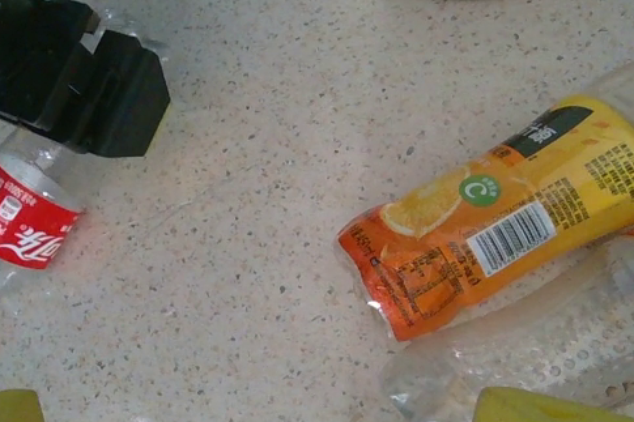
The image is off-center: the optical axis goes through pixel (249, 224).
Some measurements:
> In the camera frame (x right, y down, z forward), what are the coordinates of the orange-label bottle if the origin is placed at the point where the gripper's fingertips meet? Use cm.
(12.8, -5.3, 10.9)
